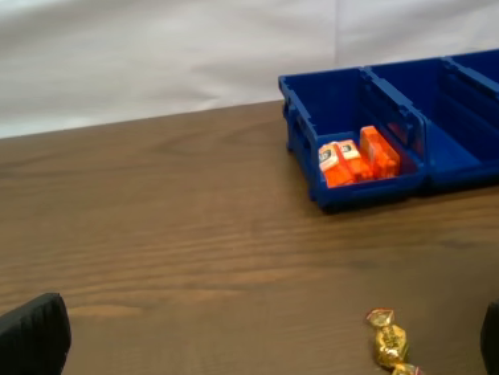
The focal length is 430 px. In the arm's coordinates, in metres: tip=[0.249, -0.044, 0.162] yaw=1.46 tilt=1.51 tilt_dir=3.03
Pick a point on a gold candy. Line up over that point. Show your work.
Gold candy: at (391, 337)
Spot straight below the gripper: below the image
Offset right in the image ≈ 0.062 m
Offset up in the image ≈ 0.116 m
Image right, in the arm's axes = (cos(yaw), sin(yaw)) = (cos(1.46), sin(1.46)) = (0.111, 0.994)
Image up, in the arm's axes = (-sin(yaw), cos(yaw)) = (-0.994, 0.111)
Move = offset right × image right + offset up × image up = 0.062 × (0.111, 0.994) + 0.116 × (-0.994, 0.111) = (-0.108, 0.075) m
New position = tip + move = (0.249, -0.044) + (-0.108, 0.075) = (0.141, 0.031) m
Distance to move = √((-0.108)² + 0.075²) = 0.131 m
Lined up already (within 0.02 m)? 0.131 ≥ 0.02, so no
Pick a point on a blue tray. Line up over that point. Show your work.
Blue tray: at (462, 118)
Spot straight below the gripper: below the image
Offset right in the image ≈ 0.183 m
Offset up in the image ≈ 0.374 m
Image right, in the arm's axes = (cos(yaw), sin(yaw)) = (cos(1.46), sin(1.46)) = (0.111, 0.994)
Image up, in the arm's axes = (-sin(yaw), cos(yaw)) = (-0.994, 0.111)
Move = offset right × image right + offset up × image up = 0.183 × (0.111, 0.994) + 0.374 × (-0.994, 0.111) = (-0.351, 0.223) m
New position = tip + move = (0.249, -0.044) + (-0.351, 0.223) = (-0.102, 0.179) m
Distance to move = √((-0.351)² + 0.223²) = 0.416 m
Lined up already (within 0.02 m)? 0.416 ≥ 0.02, so no
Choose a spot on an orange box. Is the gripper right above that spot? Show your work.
Orange box: at (383, 157)
Spot straight below the gripper: below the image
Offset right in the image ≈ 0.084 m
Offset up in the image ≈ 0.293 m
Image right, in the arm's axes = (cos(yaw), sin(yaw)) = (cos(1.46), sin(1.46)) = (0.111, 0.994)
Image up, in the arm's axes = (-sin(yaw), cos(yaw)) = (-0.994, 0.111)
Move = offset right × image right + offset up × image up = 0.084 × (0.111, 0.994) + 0.293 × (-0.994, 0.111) = (-0.282, 0.116) m
New position = tip + move = (0.249, -0.044) + (-0.282, 0.116) = (-0.033, 0.072) m
Distance to move = √((-0.282)² + 0.116²) = 0.305 m
Lined up (within 0.02 m)? 0.305 ≥ 0.02, so no
